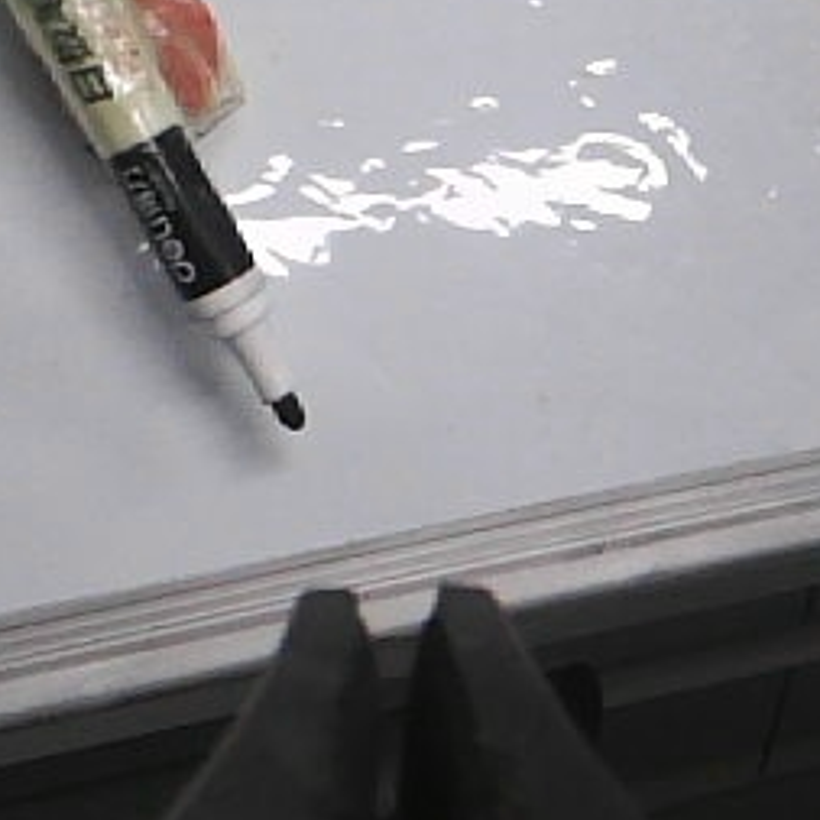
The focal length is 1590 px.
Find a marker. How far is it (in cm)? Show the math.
Pixel: (76, 14)
Edges: (55, 79), (141, 33)
Apparent span = sqrt((141 - 55)^2 + (79 - 33)^2) = 98 px
True span ≈ 1.6 cm
Distance from the camera = focal length * true span / apparent span = 1590 * 1.6 / 98 = 26.0 cm
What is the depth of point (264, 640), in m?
0.289
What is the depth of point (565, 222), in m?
0.300
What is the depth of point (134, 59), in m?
0.257
